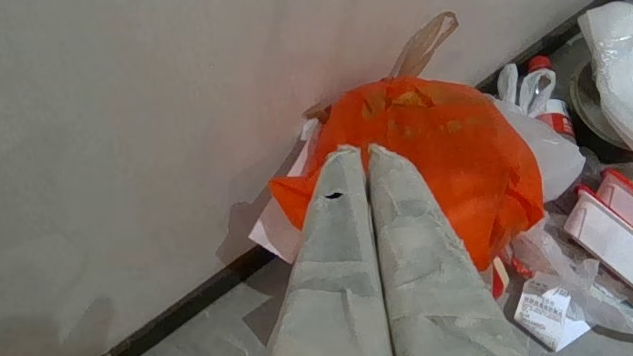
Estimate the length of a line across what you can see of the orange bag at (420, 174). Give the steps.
Actual size ≈ 20.0 cm
Edges: (350, 91), (491, 258)
Size in the image = sqrt((491 - 350)^2 + (258 - 91)^2) = 219 px
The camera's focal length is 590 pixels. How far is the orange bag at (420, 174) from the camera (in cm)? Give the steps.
Depth = focal length * actual size / size in the image = 590 * 20.0 / 219 = 53.9 cm
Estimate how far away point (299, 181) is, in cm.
52.0
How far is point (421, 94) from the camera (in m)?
0.547
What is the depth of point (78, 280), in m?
0.547
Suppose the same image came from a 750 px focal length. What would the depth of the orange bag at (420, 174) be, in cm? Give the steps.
Depth = focal length * actual size / size in the image = 750 * 20.0 / 219 = 68.5 cm
